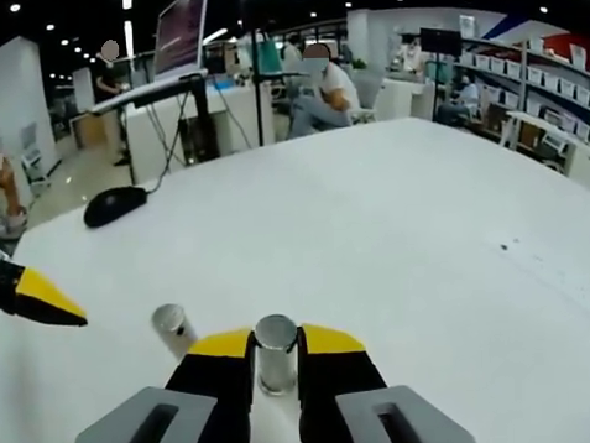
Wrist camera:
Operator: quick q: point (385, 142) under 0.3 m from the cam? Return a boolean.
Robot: False
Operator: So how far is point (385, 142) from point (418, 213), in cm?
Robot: 30.7 cm.
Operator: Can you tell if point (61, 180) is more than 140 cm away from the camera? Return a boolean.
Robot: True
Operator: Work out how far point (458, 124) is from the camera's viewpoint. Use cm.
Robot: 331.6 cm.
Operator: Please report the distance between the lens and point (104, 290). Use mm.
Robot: 208 mm.
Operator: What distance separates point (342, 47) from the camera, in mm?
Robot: 5026 mm.
